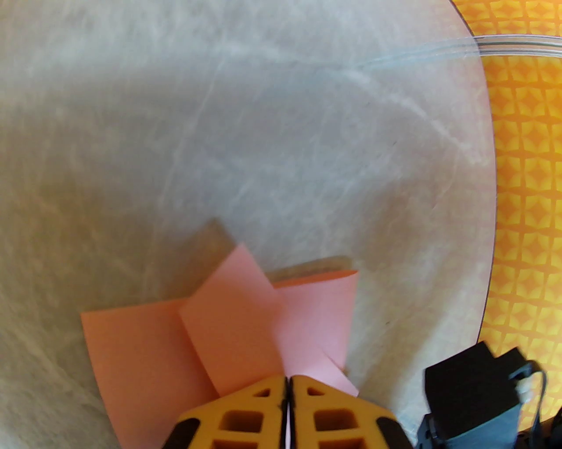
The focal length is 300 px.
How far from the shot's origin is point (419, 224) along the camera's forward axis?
0.162m

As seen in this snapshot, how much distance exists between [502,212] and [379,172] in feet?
1.735

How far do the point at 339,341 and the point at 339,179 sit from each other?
0.217ft

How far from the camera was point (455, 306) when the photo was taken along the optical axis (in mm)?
256

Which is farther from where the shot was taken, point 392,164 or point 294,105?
point 392,164

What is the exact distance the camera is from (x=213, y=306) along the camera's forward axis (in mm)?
76

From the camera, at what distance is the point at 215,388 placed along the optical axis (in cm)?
7.7

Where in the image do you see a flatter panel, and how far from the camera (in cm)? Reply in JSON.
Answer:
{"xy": [141, 351], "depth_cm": 6.4}

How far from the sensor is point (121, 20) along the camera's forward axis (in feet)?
0.159

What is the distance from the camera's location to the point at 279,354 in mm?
92

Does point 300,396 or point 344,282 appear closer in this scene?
point 300,396

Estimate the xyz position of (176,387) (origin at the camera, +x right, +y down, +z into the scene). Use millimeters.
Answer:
(-29, 42, 70)

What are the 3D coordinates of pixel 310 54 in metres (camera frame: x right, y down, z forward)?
(0.011, -0.065, 0.090)

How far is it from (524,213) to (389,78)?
0.523 meters

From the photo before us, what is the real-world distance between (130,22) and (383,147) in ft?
0.376

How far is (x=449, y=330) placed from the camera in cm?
25.7

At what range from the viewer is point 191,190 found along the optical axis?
70 mm
